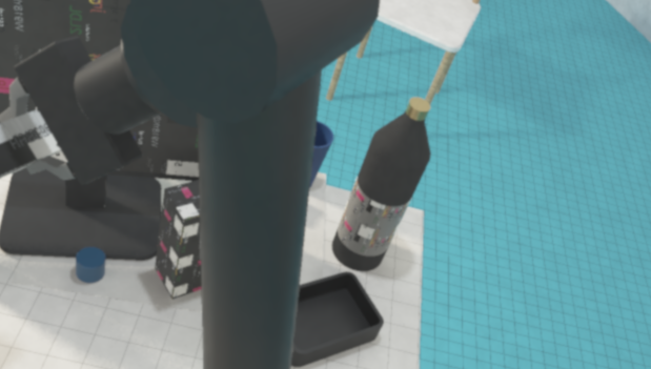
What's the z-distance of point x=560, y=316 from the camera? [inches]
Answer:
I'd say 96.6 in.
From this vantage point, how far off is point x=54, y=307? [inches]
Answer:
38.5 in.
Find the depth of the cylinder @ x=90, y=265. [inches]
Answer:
Depth: 39.2 in.
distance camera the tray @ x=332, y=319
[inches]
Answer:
Maybe 42.0 in.
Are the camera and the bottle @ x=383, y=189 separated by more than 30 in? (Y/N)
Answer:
Y
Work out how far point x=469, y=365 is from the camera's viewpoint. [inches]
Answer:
It's 87.3 in away.
